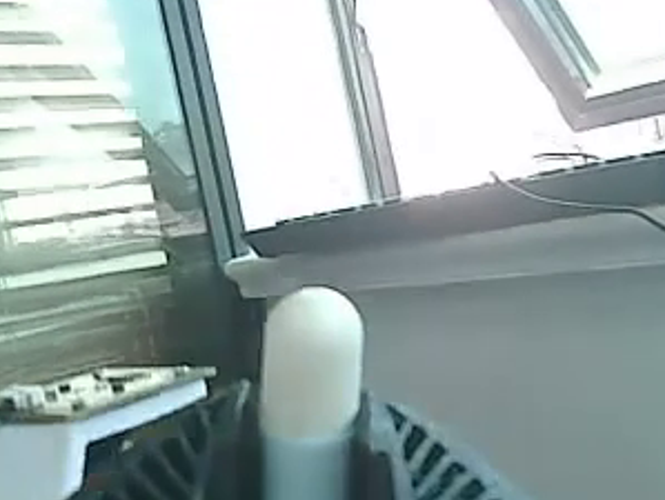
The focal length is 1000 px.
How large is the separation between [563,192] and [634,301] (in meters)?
0.075

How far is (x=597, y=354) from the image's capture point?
0.561 m

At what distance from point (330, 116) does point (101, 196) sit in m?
0.222

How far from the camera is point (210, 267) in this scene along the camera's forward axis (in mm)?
810

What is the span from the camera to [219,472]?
0.372 ft

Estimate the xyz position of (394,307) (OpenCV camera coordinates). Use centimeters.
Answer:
(4.3, 4.0, 68.6)

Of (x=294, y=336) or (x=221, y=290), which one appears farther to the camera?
(x=221, y=290)

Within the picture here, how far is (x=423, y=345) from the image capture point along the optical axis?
67.2 cm

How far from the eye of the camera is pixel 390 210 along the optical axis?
2.002 feet

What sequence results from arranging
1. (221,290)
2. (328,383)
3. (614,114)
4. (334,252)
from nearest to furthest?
(328,383), (334,252), (221,290), (614,114)

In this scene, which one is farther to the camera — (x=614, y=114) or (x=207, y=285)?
(x=614, y=114)

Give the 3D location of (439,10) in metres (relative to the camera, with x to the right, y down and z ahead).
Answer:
(0.108, -0.243, 1.006)

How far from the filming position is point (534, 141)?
1.070 meters

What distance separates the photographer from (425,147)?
38.24 inches

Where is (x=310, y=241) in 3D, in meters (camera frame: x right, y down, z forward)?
(-0.015, -0.006, 0.671)

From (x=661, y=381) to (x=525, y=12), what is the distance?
1.942 feet

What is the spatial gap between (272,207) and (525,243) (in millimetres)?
334

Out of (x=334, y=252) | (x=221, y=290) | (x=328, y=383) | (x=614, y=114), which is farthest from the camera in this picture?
(x=614, y=114)

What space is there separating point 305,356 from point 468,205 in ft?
1.465

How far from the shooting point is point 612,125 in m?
1.052

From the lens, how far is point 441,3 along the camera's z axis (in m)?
1.009

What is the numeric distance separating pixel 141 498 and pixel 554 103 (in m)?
1.038
